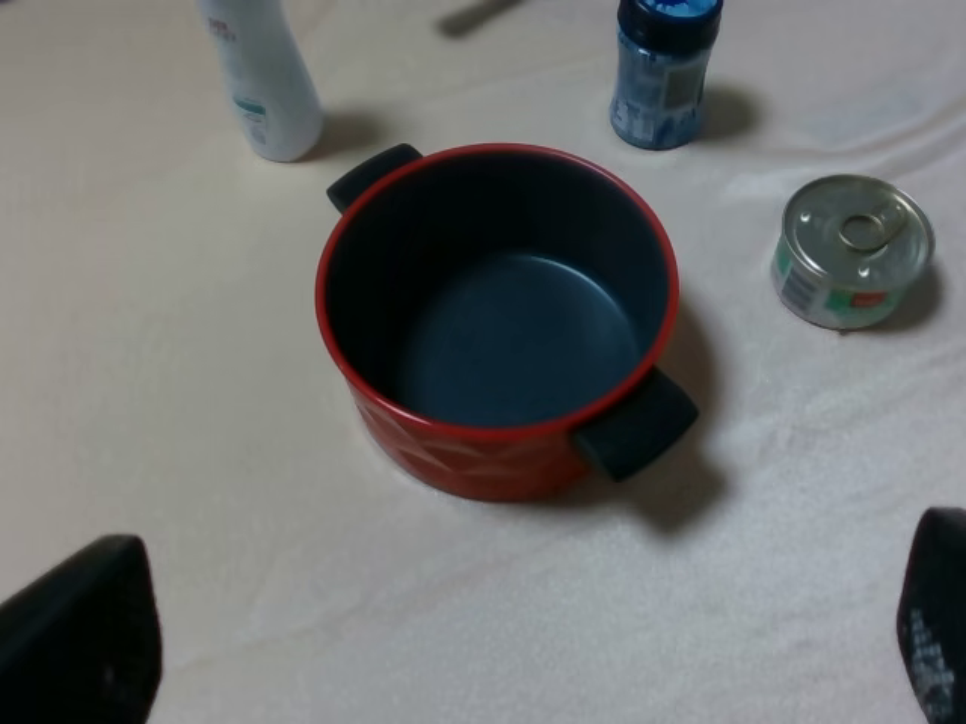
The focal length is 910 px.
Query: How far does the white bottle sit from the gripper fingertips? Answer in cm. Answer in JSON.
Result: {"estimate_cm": 38.5}
